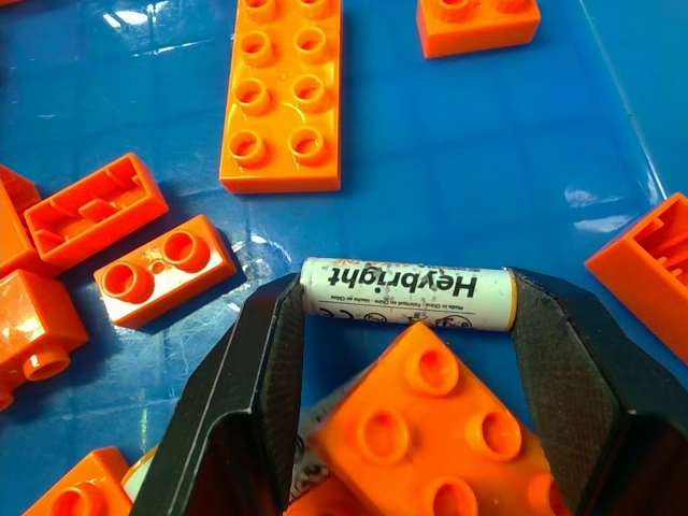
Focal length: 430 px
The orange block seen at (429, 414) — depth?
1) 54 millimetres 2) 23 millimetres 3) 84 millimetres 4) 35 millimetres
3)

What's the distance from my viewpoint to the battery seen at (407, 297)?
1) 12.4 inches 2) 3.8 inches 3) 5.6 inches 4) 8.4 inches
2)

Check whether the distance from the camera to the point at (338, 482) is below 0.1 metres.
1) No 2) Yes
2)

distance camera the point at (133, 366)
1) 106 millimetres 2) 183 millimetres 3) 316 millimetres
1)

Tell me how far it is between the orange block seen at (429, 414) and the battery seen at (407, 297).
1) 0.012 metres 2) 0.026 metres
2)

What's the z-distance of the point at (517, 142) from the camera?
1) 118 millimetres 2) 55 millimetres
1)

